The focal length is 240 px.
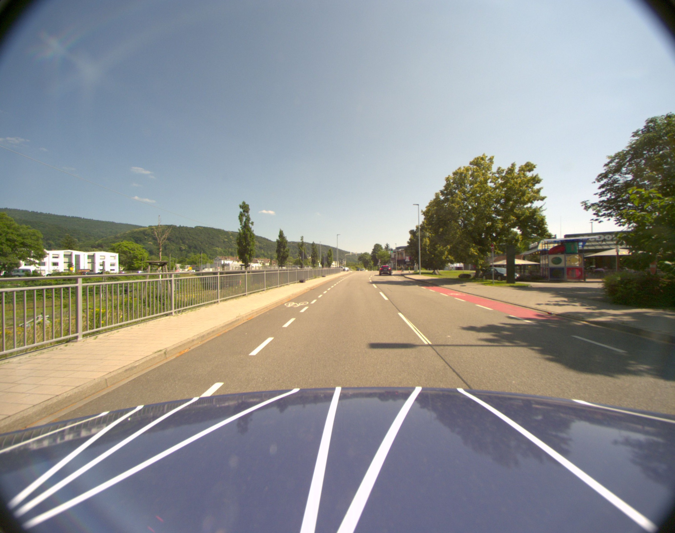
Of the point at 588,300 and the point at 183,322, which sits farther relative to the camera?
the point at 588,300

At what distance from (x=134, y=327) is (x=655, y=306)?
15.2 meters

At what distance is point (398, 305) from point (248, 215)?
39.0ft

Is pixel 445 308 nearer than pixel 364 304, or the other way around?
pixel 445 308

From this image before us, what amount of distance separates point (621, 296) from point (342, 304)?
976 cm

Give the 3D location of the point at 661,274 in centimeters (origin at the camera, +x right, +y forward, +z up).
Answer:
(1114, 818, -17)

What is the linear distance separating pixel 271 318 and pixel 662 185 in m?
21.1

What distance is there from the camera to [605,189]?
1483cm

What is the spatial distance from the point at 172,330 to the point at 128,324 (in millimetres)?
1980

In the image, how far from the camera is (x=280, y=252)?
22.9 metres

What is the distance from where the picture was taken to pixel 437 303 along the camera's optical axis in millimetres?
10350

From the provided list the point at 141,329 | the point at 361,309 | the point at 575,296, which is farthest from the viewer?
the point at 575,296

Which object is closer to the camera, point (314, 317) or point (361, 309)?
point (314, 317)

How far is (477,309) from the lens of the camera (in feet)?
29.5

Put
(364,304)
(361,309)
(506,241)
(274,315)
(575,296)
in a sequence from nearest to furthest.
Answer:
(274,315) < (361,309) < (364,304) < (575,296) < (506,241)

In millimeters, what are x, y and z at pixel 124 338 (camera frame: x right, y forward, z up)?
(-4906, 5433, -1581)

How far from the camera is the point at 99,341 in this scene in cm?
520

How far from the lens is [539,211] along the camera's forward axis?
1760 centimetres

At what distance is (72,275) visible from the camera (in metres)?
63.5

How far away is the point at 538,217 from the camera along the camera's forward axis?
17.5 m

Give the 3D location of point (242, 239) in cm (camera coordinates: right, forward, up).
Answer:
(-634, 1564, 193)

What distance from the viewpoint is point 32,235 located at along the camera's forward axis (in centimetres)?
5997

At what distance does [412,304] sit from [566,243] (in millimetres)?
22479
